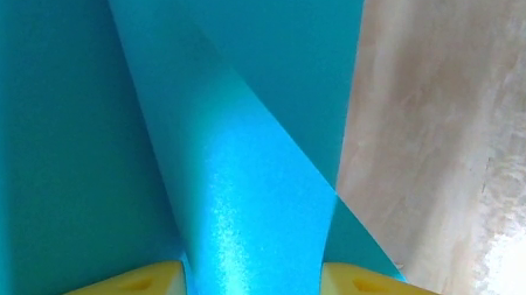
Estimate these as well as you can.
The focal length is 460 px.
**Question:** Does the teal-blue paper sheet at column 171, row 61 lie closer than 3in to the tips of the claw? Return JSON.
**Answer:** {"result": true}

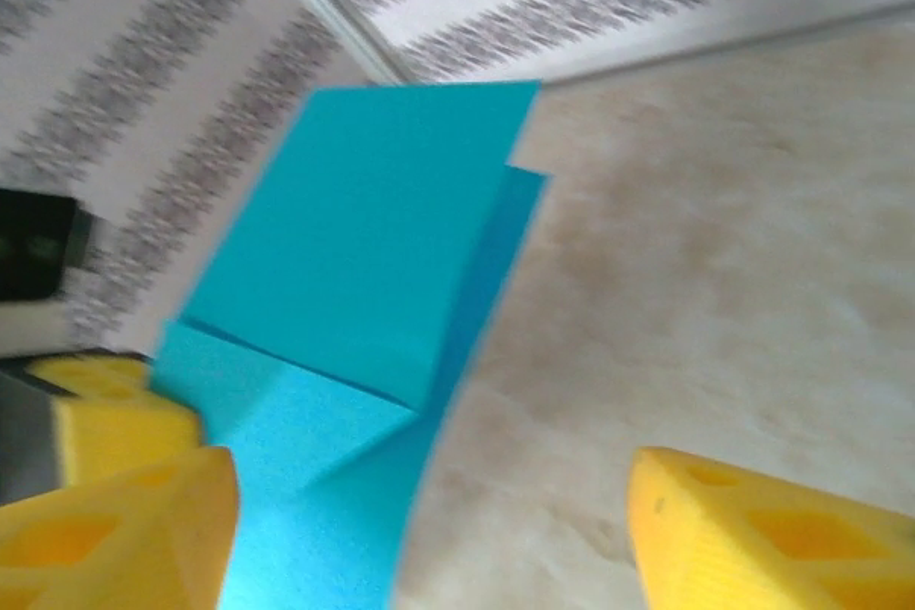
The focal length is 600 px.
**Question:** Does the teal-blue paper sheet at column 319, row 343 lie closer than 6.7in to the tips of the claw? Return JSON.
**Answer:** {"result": true}

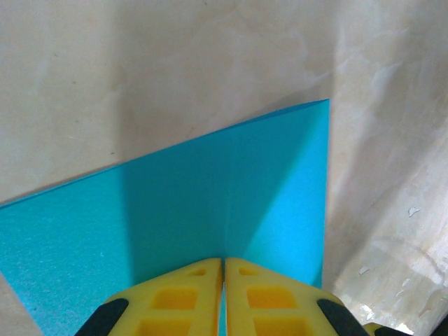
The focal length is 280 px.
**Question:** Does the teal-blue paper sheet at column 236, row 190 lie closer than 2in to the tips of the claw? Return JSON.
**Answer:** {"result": true}

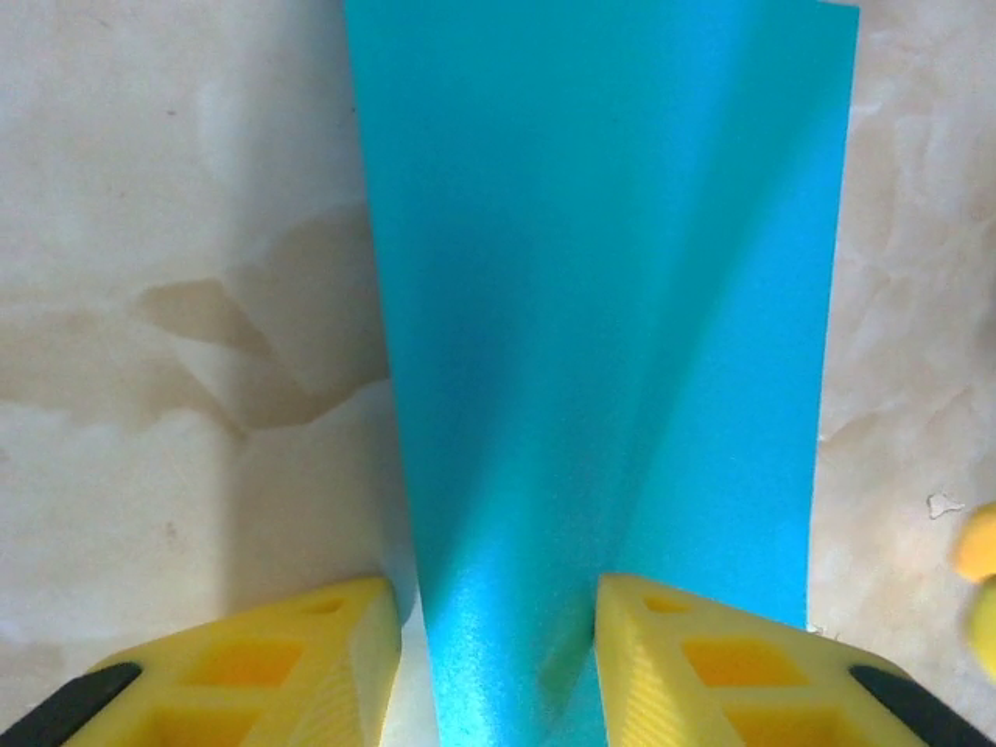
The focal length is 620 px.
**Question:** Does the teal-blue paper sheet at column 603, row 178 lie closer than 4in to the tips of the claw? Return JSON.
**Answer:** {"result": true}

